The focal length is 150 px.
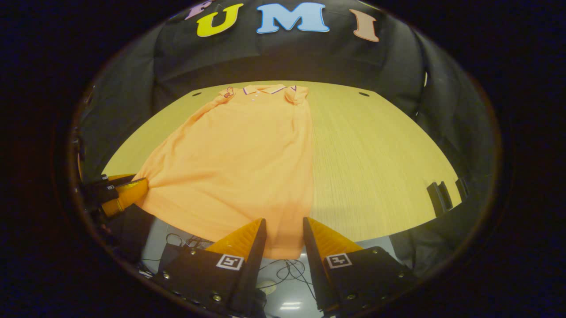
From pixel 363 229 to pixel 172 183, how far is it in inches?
11.24

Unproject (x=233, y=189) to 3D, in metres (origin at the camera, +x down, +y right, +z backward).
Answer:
(0.040, -0.066, -0.176)

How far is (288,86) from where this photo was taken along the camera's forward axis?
531 mm

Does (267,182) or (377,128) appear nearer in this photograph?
(267,182)

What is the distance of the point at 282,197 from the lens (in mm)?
167

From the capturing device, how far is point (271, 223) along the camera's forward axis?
0.145 metres

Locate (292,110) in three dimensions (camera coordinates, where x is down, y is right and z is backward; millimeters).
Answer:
(-154, 22, -340)

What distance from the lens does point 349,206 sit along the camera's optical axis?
157 mm

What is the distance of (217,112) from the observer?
0.347 meters

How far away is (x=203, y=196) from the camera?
166mm

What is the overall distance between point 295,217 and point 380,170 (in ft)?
0.542

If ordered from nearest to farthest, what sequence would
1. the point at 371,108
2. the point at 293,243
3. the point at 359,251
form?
1. the point at 359,251
2. the point at 293,243
3. the point at 371,108

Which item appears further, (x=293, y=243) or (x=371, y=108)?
(x=371, y=108)

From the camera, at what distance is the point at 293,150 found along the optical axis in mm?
227

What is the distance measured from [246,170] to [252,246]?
131mm

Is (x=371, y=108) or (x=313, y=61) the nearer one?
(x=371, y=108)

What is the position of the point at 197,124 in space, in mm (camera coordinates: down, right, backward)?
(-111, -219, -301)

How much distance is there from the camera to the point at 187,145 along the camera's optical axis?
0.242 m

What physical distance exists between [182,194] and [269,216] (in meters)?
0.134

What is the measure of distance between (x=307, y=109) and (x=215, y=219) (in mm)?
340

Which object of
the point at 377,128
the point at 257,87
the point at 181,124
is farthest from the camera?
the point at 257,87

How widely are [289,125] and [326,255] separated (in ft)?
0.879

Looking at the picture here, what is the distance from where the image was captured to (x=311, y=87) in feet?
1.711
